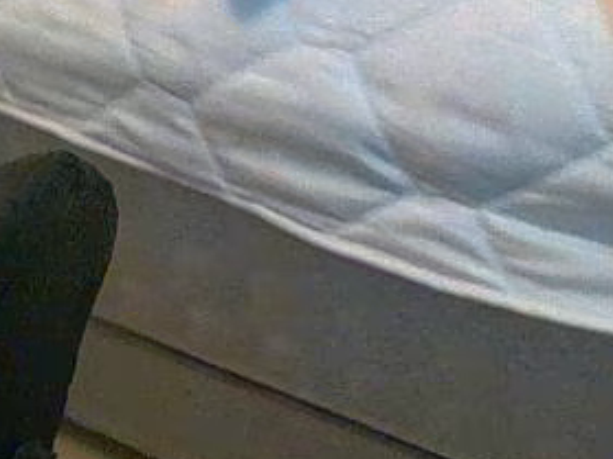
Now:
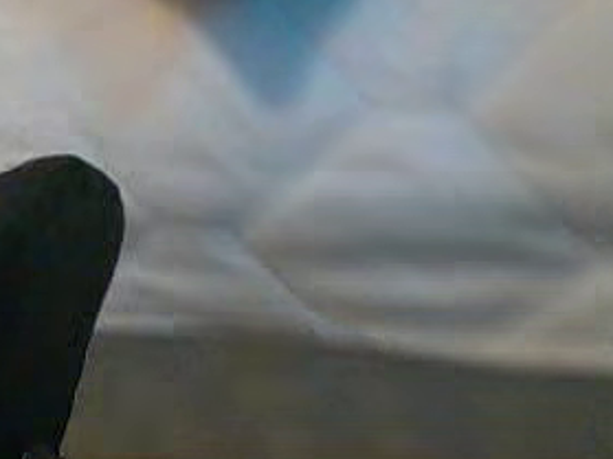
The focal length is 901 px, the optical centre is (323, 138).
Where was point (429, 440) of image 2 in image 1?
[302, 343]
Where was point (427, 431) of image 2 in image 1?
[300, 332]
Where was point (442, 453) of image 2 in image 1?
[312, 363]
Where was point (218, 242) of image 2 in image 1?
[177, 104]
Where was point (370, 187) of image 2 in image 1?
[279, 90]
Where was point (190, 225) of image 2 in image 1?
[164, 86]
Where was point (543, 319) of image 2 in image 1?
[366, 223]
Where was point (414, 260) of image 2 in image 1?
[293, 151]
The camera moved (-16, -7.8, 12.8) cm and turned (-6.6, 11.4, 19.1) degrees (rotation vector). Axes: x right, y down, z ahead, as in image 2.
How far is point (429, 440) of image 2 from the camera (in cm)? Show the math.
In image 1: (302, 343)
Lens distortion: small
Corrected for the turn = (302, 343) rotated by (6.6, -11.4, -19.1) degrees = (177, 266)
Disparity in x = 177 − 429 = -252 px
Pixels from centre = 177 − 323 = -146 px
Depth = (focal length × move right − pixels from centre × move ahead) ÷ disparity = (901 × (-16) − (-146) × 12.8) ÷ (-252) = (-14416 − (-1868.8)) ÷ (-252) = -12547.2 ÷ (-252) = 49.8 cm
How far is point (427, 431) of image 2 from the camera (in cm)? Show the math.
In image 1: (300, 332)
Lens distortion: small
Corrected for the turn = (300, 332) rotated by (6.6, -11.4, -19.1) degrees = (171, 256)
Disparity in x = 171 − 427 = -256 px
Pixels from centre = 171 − 323 = -152 px
Depth = (focal length × move right − pixels from centre × move ahead) ÷ disparity = (901 × (-16) − (-152) × 12.8) ÷ (-256) = (-14416 − (-1945.6)) ÷ (-256) = -12470.4 ÷ (-256) = 48.7 cm
